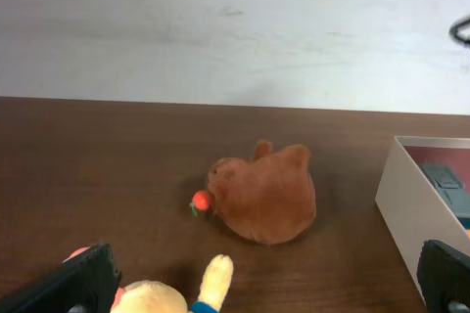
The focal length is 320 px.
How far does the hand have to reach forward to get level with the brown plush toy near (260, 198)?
Around 17.5 cm.
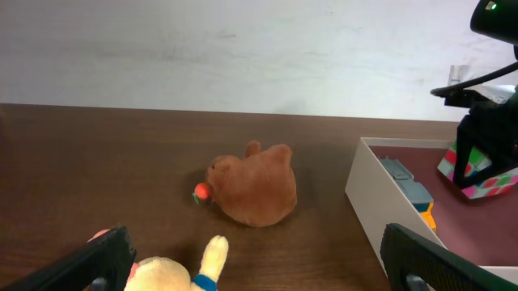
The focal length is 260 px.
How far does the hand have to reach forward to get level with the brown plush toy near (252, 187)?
Around 17.6 cm.
